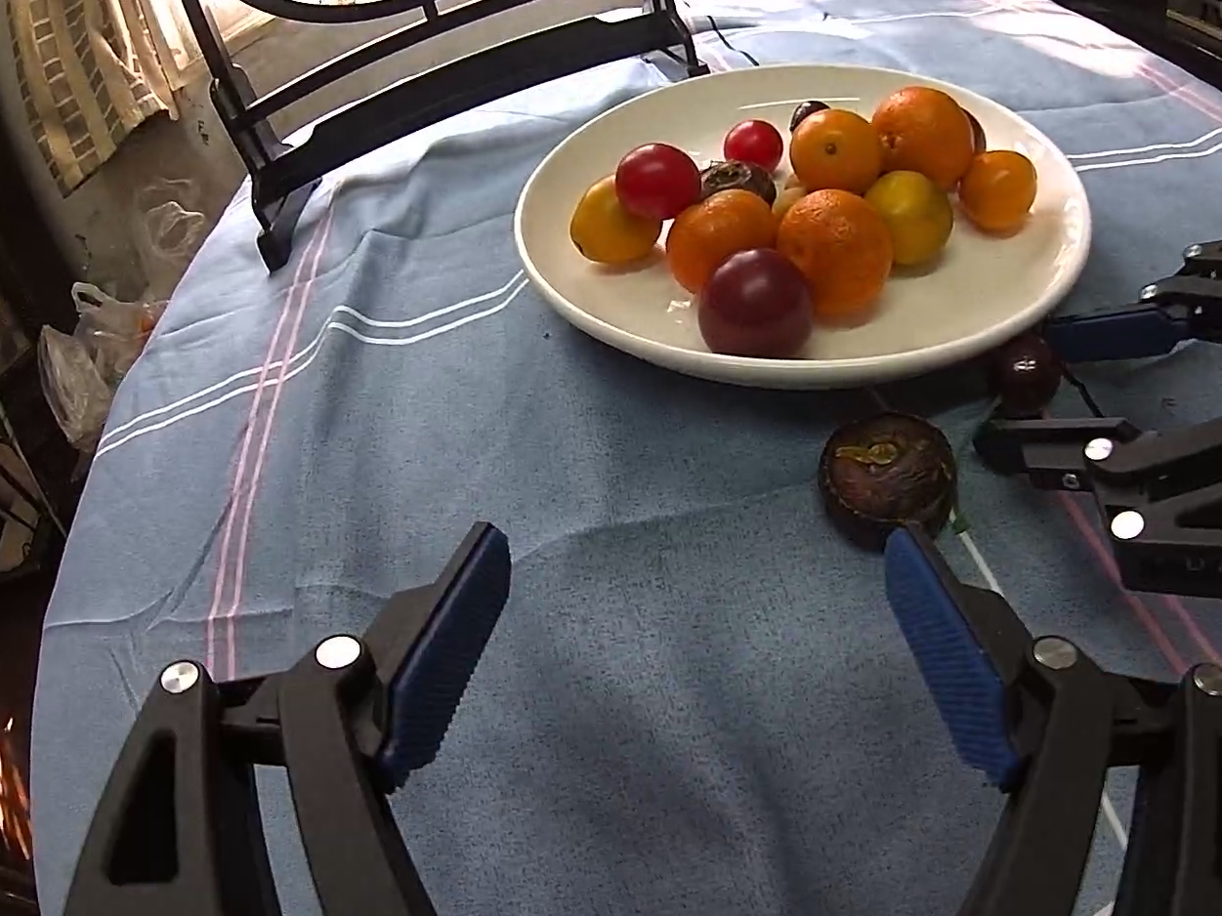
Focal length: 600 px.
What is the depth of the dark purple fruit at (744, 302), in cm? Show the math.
Physical size ≈ 3.5 cm
Edges: (698, 302), (811, 302)
Size in the image = 811 - 698 = 113 px
Depth = focal length · physical size / size in the image = 600 · 3.5 / 113 = 18.6 cm
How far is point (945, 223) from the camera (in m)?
0.21
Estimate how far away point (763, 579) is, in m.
0.16
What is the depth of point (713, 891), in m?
0.10
